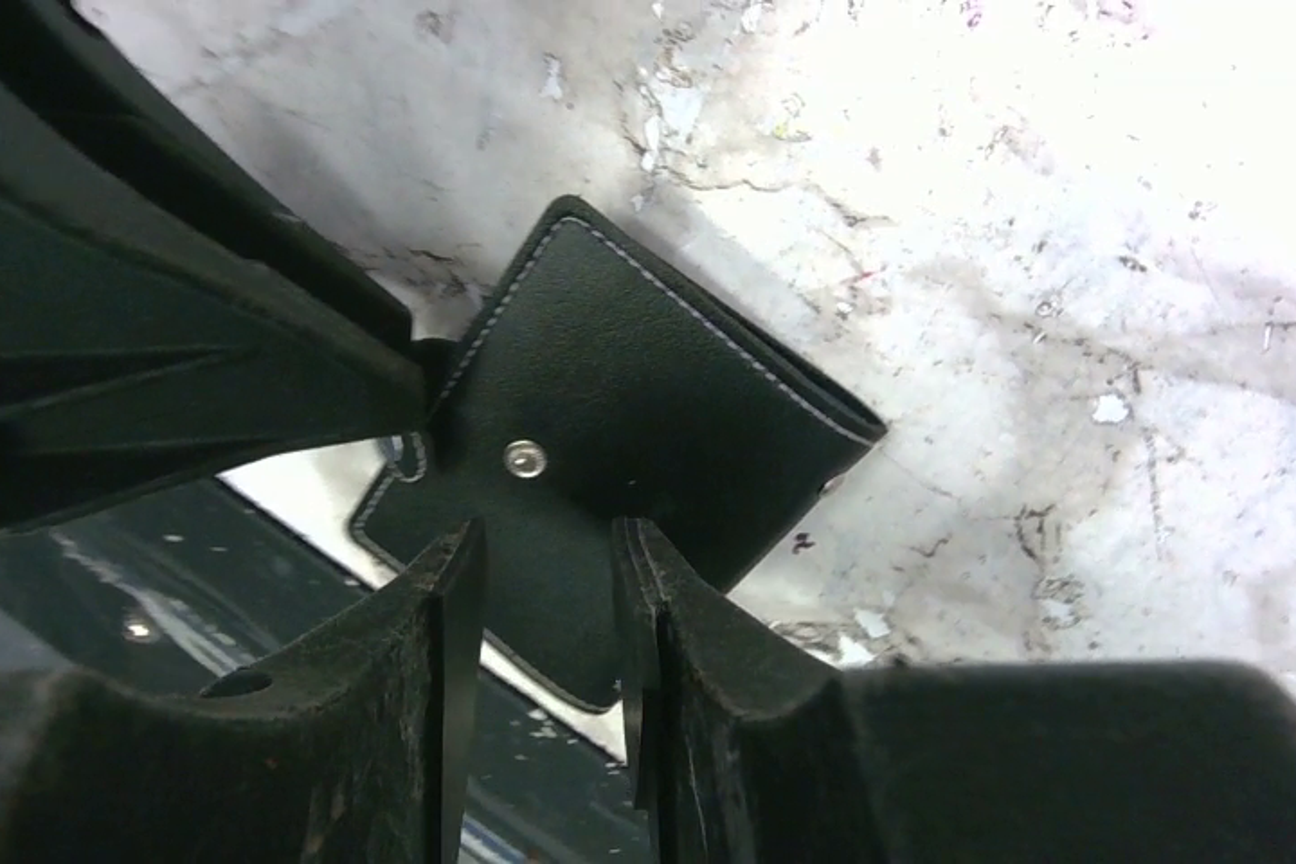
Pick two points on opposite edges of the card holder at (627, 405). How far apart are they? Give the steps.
Physical span ≈ 7.8 cm
Opposite edges: (450, 359), (744, 573)
Apparent span = √((744 - 450)² + (573 - 359)²) = 364 px
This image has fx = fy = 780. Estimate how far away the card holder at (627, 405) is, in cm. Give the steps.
Distance from the camera = focal length · physical span / apparent span = 780 · 7.8 / 364 = 16.7 cm
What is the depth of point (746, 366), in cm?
15.1
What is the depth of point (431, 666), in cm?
9.2
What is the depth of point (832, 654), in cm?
18.6
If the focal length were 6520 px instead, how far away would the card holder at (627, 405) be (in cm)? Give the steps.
Distance from the camera = focal length · physical span / apparent span = 6520 · 7.8 / 364 = 139.7 cm
